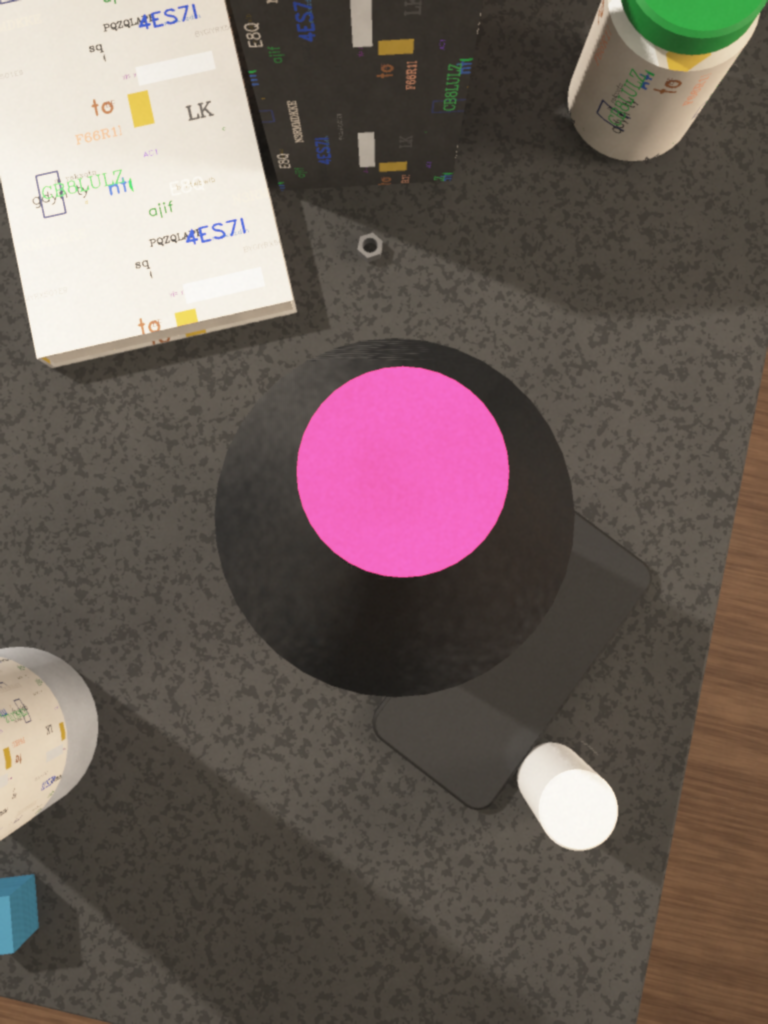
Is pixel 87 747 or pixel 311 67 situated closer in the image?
pixel 311 67

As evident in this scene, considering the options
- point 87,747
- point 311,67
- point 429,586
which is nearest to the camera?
point 429,586

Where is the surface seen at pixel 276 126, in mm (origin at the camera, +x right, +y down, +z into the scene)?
(-52, -188, 372)

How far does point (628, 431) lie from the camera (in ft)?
1.388

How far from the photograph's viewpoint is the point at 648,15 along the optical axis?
336 millimetres

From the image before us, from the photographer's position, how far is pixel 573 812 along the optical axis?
349mm

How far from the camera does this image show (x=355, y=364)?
0.167 meters

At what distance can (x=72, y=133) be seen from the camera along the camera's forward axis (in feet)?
1.366

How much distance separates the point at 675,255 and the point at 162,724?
15.17 inches

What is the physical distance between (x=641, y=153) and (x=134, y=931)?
50.2cm

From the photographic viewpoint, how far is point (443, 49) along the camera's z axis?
0.324 meters

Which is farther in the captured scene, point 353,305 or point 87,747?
point 353,305

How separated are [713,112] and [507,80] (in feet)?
0.393

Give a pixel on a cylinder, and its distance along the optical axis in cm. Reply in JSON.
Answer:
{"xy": [567, 797], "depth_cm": 35.0}

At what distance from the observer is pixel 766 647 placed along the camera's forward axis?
1.149 metres

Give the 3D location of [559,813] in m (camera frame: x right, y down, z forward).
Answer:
(0.080, 0.138, 0.349)

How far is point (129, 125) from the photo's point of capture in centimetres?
41.7

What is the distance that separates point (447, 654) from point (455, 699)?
0.250 meters
